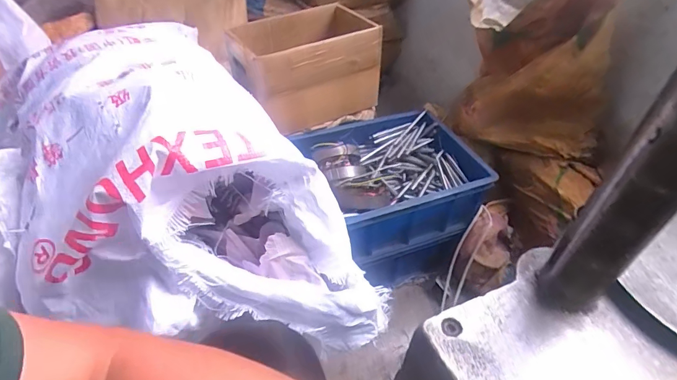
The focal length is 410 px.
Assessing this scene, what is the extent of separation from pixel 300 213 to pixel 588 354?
0.400 meters

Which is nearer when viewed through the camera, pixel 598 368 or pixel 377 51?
pixel 598 368

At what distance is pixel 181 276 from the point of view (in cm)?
58.1

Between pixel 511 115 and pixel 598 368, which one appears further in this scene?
pixel 511 115

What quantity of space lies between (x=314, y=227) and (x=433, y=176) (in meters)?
0.418

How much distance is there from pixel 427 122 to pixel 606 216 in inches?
27.02

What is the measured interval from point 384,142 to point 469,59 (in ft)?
2.325

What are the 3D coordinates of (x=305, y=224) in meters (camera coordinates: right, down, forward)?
(-0.051, 0.053, 0.641)

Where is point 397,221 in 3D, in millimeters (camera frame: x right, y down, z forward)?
(120, 65, 845)

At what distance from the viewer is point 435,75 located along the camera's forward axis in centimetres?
160.4

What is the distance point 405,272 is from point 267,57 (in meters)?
0.611

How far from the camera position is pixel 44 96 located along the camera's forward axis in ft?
2.153

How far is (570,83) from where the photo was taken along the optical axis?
3.000ft

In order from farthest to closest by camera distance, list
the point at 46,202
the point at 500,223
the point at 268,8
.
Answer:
1. the point at 268,8
2. the point at 500,223
3. the point at 46,202

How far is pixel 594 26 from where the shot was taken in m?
0.836

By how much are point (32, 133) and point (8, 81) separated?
0.820 feet

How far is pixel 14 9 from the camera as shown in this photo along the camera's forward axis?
45.45 inches

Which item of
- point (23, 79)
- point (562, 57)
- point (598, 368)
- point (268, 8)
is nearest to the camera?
point (598, 368)

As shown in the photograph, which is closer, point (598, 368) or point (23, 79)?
point (598, 368)

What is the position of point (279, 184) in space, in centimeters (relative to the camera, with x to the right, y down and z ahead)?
(-9.5, -0.9, 65.2)

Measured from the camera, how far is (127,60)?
74.6cm

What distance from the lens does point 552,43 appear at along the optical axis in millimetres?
935

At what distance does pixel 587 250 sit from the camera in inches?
17.18
